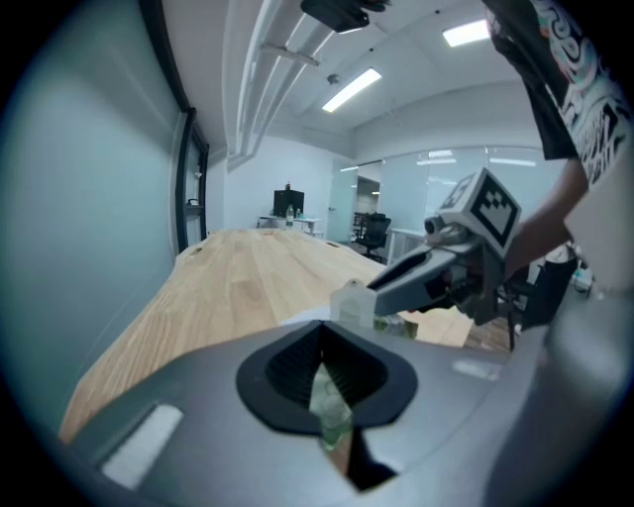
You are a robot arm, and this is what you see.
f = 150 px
1. How far does the surface at (229, 334) lie from the point of view of this shot?
0.6 ft
2. Please report the distance between the lens and the surface at (357, 289).
0.4 ft
3. Which is closer to where the photo was taken from, the surface at (324, 264) or the surface at (200, 148)?
the surface at (324, 264)
4. Compute the depth of the surface at (397, 253) in camera coordinates.
10.4 ft
5. Could you estimate how far the surface at (365, 189) is from the camera?
14.5 ft
6. depth of the surface at (339, 184)
13.1 ft
